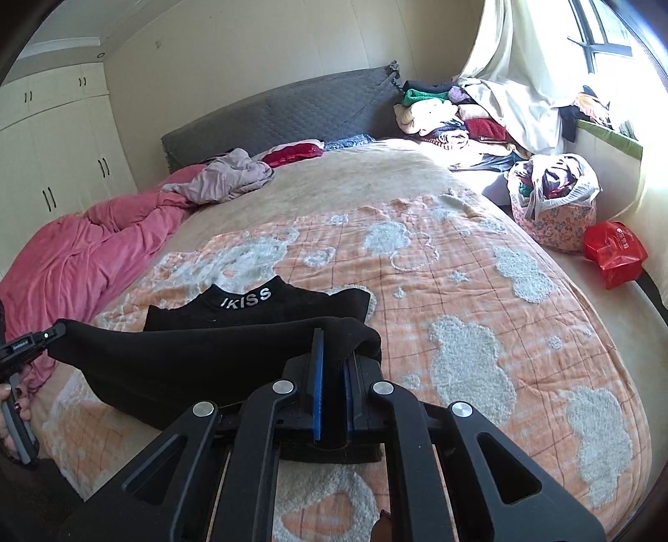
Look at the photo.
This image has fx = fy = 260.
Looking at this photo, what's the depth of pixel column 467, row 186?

roughly 65 centimeters

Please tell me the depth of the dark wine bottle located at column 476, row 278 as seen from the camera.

I can't find the dark wine bottle in this picture.

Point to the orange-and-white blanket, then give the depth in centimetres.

column 480, row 300, 30 centimeters

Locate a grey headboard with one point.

column 284, row 109

